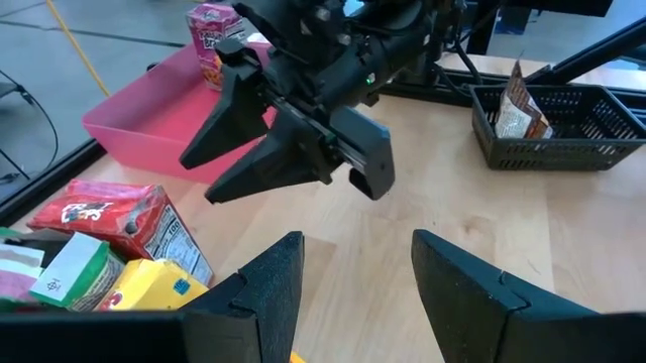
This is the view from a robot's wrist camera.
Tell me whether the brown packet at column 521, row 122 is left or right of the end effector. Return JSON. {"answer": "right"}
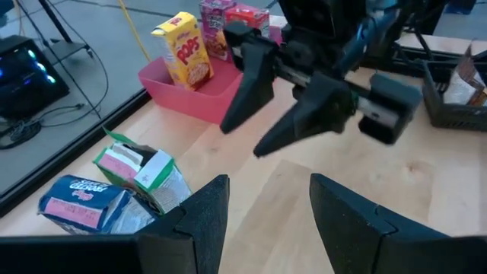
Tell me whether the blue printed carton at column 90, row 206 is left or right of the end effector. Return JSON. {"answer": "left"}
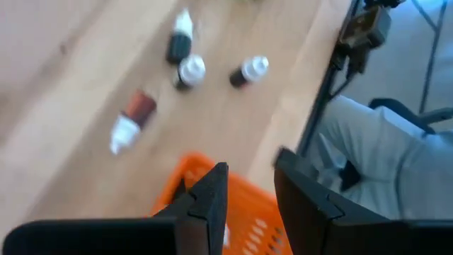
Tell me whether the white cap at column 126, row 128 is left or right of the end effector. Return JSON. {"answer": "left"}
